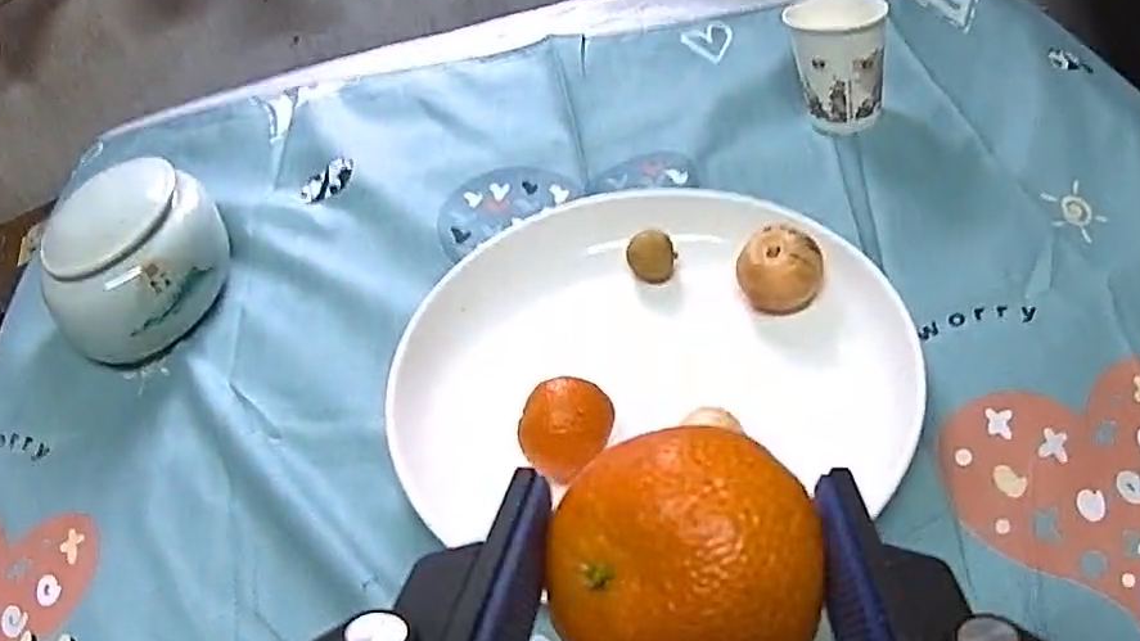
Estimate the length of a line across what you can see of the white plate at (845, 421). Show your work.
Physical size: about 25.8 cm
Edge pixels: (389, 377), (921, 341)
Size in pixels = sqrt((921 - 389)^2 + (377 - 341)^2) = 533 px
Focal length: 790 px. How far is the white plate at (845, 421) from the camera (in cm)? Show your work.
Depth = focal length * physical size / size in pixels = 790 * 25.8 / 533 = 38.2 cm
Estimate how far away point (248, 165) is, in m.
0.547
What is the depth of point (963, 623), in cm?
7.8
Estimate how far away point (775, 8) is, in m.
0.644
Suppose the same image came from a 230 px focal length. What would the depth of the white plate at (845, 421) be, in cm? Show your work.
Depth = focal length * physical size / size in pixels = 230 * 25.8 / 533 = 11.1 cm
